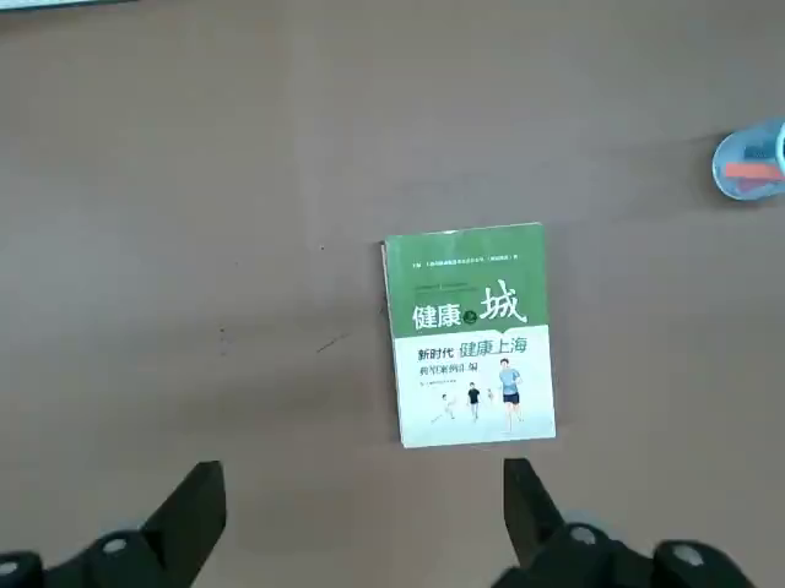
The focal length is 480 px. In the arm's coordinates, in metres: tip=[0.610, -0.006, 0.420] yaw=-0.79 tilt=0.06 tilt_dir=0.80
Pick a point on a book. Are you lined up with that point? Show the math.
Book: pixel (467, 290)
Where the gripper would land: (388, 321)
Error right in the image ≈ 0.088 m
Error up in the image ≈ 0.037 m
Image right, in the arm's axes = (cos(yaw), sin(yaw)) = (cos(-0.79), sin(-0.79)) = (0.704, -0.710)
Image up, in the arm's axes = (-sin(yaw), cos(yaw)) = (0.710, 0.704)
Move = error right × image right + error up × image up = 0.088 × (0.704, -0.710) + 0.037 × (0.710, 0.704) = (0.088, -0.036) m
Goal = tip + move = (0.610, -0.006) + (0.088, -0.036) = (0.698, -0.042) m
Distance to move = √(0.088² + (-0.036)²) = 0.095 m
Lined up (within 0.02 m)? 0.095 ≥ 0.02, so no
